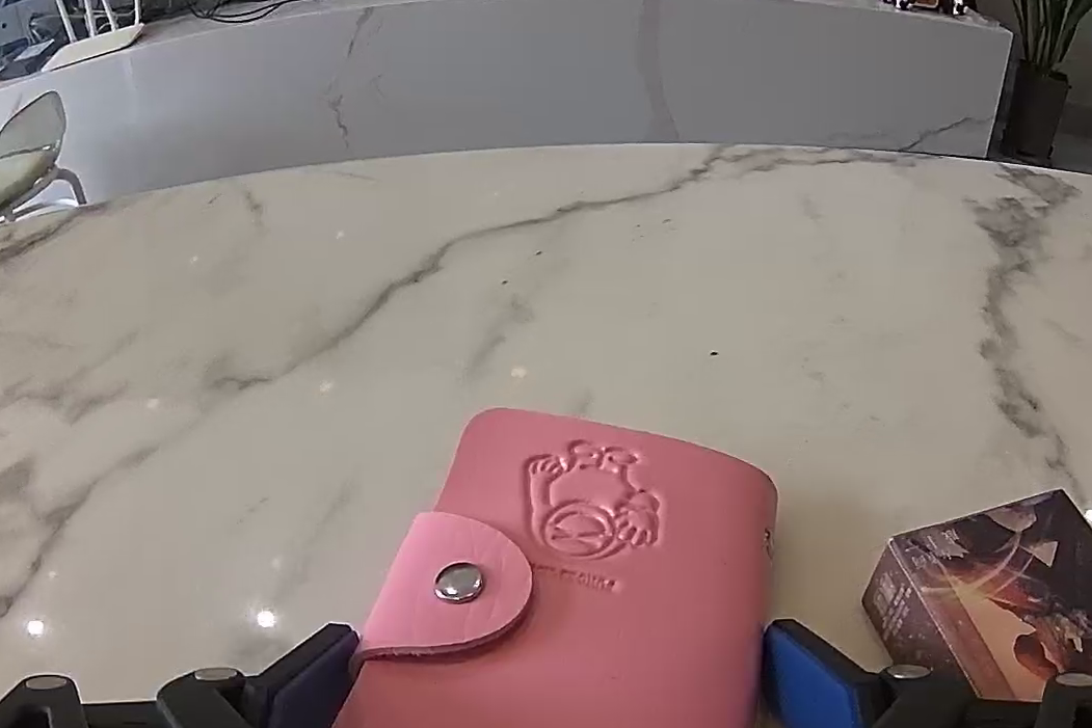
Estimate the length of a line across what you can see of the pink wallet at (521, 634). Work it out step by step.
Real span ≈ 7.2 cm
Edge pixels: (373, 607), (758, 677)
Span in the image = sqrt((758 - 373)^2 + (677 - 607)^2) = 391 px
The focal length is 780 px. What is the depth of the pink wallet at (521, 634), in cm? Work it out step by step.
Distance from the camera = focal length * real span / span in the image = 780 * 7.2 / 391 = 14.4 cm
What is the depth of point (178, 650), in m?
0.158
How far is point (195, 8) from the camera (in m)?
1.178
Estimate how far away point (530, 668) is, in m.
0.134
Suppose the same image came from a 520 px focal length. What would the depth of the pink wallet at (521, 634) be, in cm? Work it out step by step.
Distance from the camera = focal length * real span / span in the image = 520 * 7.2 / 391 = 9.6 cm
